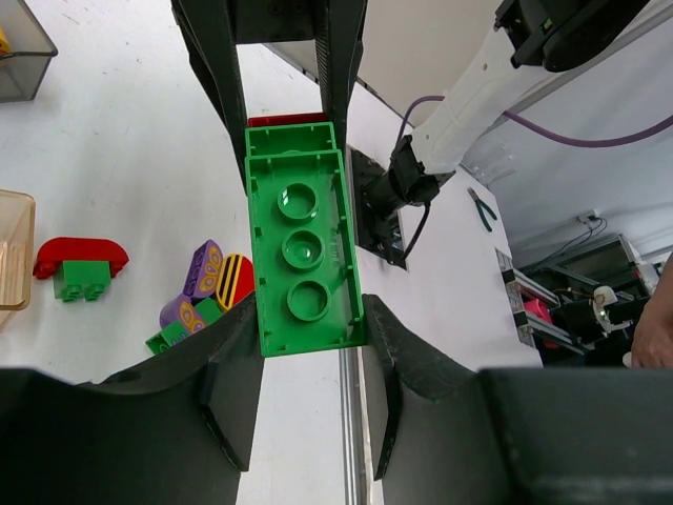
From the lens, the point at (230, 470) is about 9.3 centimeters away.
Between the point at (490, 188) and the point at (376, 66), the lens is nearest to the point at (376, 66).
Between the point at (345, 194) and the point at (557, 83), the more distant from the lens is the point at (557, 83).
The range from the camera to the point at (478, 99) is 44.4 centimeters.
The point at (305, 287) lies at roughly 12.9 centimeters from the camera.
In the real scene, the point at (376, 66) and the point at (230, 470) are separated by 84.4 centimeters, point to point.
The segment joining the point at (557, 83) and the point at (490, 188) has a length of 37.5 centimeters.
